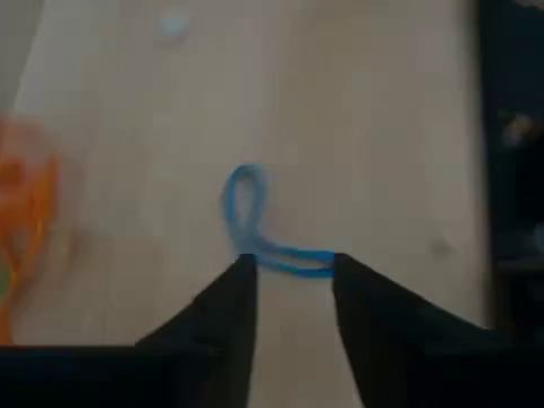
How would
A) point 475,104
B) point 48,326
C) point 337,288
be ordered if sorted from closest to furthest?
point 337,288
point 48,326
point 475,104

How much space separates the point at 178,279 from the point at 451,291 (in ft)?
0.455

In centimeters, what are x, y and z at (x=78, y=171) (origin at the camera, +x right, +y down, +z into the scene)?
(-9.6, -1.6, 18.0)

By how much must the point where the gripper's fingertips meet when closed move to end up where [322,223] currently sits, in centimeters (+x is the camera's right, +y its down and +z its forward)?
(1.8, -1.0, 8.1)

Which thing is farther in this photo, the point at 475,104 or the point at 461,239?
the point at 475,104

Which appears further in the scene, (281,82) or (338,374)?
(281,82)

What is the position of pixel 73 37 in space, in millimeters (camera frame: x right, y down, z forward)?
(-110, -92, 199)

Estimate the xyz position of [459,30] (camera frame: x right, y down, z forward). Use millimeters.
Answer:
(122, -113, 240)

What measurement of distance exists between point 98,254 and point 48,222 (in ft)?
0.092

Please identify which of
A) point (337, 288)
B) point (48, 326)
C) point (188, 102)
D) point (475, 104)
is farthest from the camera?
point (475, 104)

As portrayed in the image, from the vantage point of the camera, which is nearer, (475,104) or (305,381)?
(305,381)

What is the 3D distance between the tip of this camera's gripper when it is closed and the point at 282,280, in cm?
7.2

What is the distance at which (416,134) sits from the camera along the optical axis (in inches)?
8.40

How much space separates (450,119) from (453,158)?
0.025 m

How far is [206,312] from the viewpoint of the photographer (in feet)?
0.228

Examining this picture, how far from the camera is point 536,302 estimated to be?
0.512ft

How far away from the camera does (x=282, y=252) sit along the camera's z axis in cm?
18.3

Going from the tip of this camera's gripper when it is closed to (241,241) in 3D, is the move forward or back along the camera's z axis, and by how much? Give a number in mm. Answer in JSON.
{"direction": "forward", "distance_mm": 72}

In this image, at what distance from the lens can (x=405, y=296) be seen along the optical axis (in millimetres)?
79

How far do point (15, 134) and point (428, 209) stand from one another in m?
0.219

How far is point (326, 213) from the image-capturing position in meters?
0.192

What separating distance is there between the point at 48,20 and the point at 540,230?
0.977ft

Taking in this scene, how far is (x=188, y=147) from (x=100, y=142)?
0.147ft

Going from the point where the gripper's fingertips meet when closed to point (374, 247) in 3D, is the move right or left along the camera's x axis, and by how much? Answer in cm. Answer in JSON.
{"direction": "right", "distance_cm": 4.5}

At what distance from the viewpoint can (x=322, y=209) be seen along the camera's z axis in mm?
193

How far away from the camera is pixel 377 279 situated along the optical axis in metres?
0.088

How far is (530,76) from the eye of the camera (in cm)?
23.6
